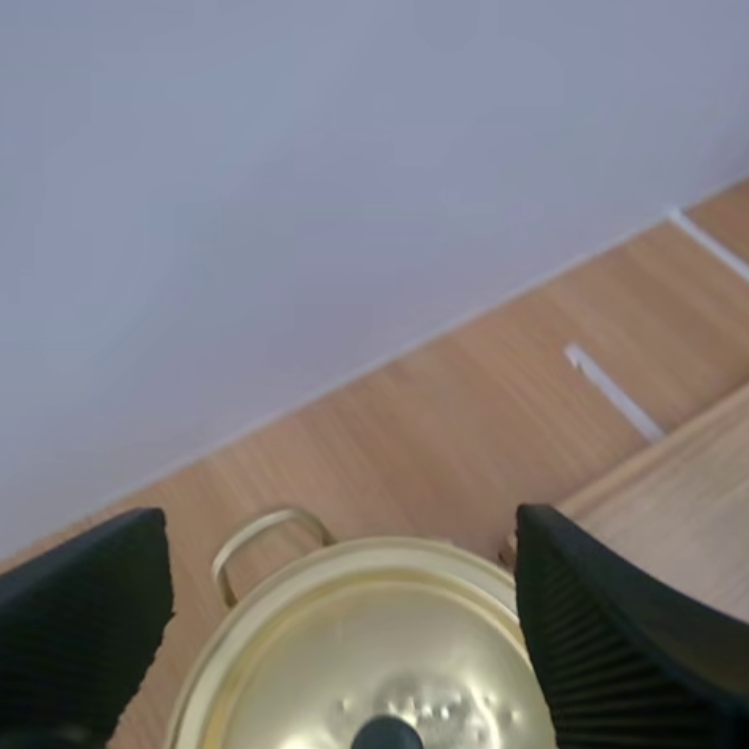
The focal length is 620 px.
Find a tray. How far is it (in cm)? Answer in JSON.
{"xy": [745, 507], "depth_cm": 35.6}
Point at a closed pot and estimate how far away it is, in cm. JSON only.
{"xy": [303, 667], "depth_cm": 25.3}
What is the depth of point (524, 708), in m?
0.241
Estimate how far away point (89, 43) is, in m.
0.180
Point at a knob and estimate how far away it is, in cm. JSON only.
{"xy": [384, 738], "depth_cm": 21.1}
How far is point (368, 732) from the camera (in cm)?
21.4
